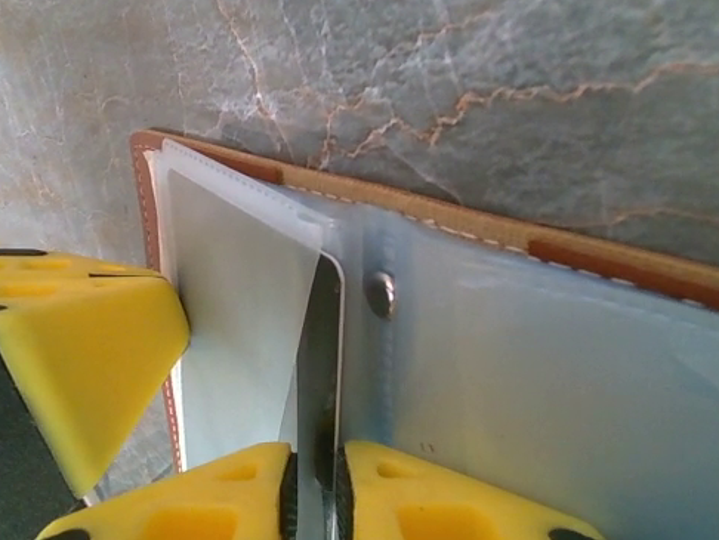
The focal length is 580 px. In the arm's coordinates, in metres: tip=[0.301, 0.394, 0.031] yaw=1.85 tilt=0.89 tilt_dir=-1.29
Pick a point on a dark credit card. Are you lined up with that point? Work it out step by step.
Dark credit card: at (317, 342)
Spot straight below the gripper: (321, 462)
Error right in the picture: about -0.005 m
Error up in the picture: about 0.020 m
Picture right, in the arm's axes = (cos(yaw), sin(yaw)) = (cos(1.85), sin(1.85)) = (-0.276, 0.961)
Picture up, in the arm's axes = (-sin(yaw), cos(yaw)) = (-0.961, -0.276)
Move = error right * picture right + error up * picture up = -0.005 * (-0.276, 0.961) + 0.020 * (-0.961, -0.276) = (-0.018, -0.010) m
Target = tip + move = (0.301, 0.394) + (-0.018, -0.010) = (0.283, 0.384) m
Distance to move = sqrt((-0.018)^2 + (-0.010)^2) = 0.021 m
Lined up (within 0.02 m)? 0.021 >= 0.02, so no
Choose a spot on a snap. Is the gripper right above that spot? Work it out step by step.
Snap: at (382, 292)
Spot straight below the gripper: (321, 462)
Error right in the picture: about 0.005 m
Error up in the picture: about 0.032 m
Picture right, in the arm's axes = (cos(yaw), sin(yaw)) = (cos(1.85), sin(1.85)) = (-0.276, 0.961)
Picture up, in the arm's axes = (-sin(yaw), cos(yaw)) = (-0.961, -0.276)
Move = error right * picture right + error up * picture up = 0.005 * (-0.276, 0.961) + 0.032 * (-0.961, -0.276) = (-0.032, -0.004) m
Target = tip + move = (0.301, 0.394) + (-0.032, -0.004) = (0.269, 0.390) m
Distance to move = sqrt((-0.032)^2 + (-0.004)^2) = 0.032 m
Lined up (within 0.02 m)? 0.032 >= 0.02, so no
